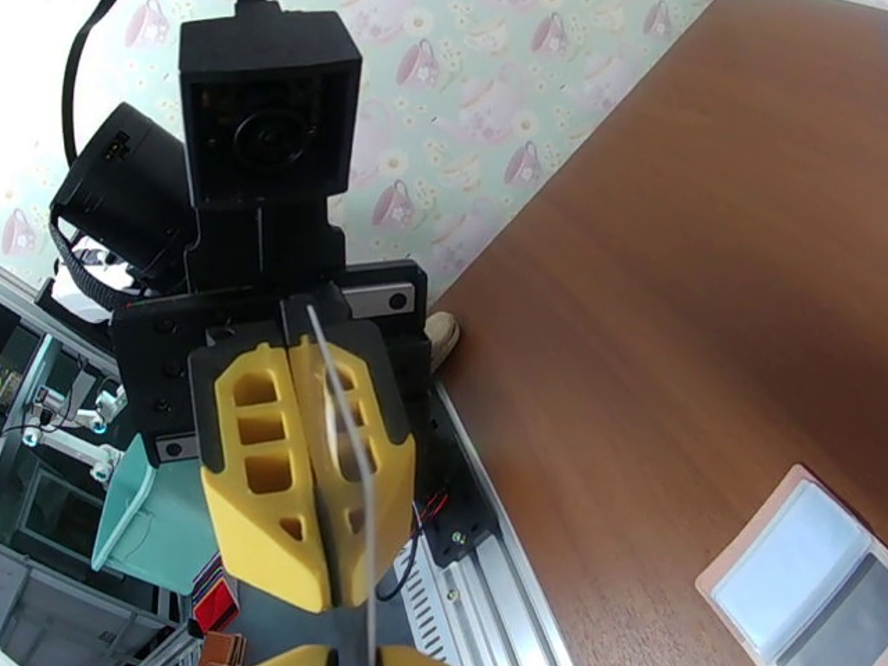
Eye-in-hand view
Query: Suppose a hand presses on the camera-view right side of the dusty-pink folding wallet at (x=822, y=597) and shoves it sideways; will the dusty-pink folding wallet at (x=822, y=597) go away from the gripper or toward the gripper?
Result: toward the gripper
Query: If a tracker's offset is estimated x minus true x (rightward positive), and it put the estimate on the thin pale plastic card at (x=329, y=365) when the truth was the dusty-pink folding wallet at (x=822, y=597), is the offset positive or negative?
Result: negative
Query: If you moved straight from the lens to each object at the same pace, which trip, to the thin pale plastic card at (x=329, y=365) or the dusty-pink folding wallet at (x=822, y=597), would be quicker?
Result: the thin pale plastic card
